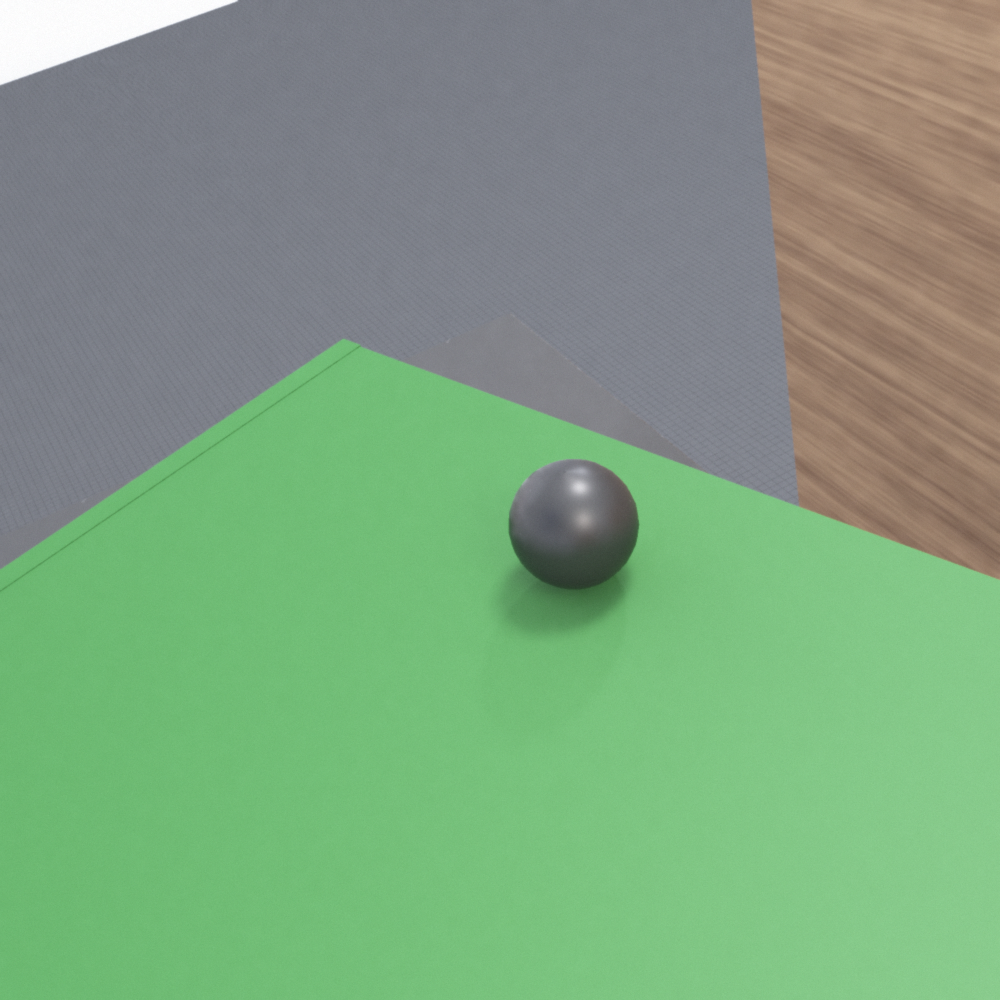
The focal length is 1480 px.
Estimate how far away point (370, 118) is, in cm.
365.5
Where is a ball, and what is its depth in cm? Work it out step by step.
Position in the image: (573, 524)
Edge pixels: (527, 478), (619, 570)
Size in pixels = √((619 − 527)² + (570 − 478)²) = 130 px
Real size ≈ 3.9 cm
Distance from the camera = focal length × real size / size in pixels = 1480 × 3.9 / 130 = 44.4 cm
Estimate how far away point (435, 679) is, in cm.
43.8
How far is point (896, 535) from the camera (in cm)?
118.9
